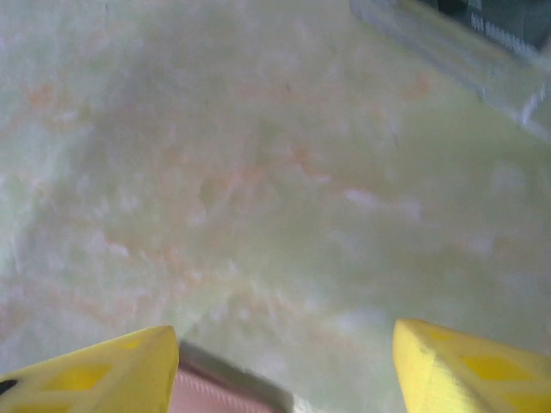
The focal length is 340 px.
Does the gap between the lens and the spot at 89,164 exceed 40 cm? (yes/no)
No
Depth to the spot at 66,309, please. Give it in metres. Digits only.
0.224
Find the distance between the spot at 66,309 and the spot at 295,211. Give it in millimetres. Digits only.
175
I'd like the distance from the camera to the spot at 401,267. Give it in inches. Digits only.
5.7
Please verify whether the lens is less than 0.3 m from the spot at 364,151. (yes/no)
Yes
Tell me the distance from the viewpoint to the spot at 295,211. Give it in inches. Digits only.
6.6
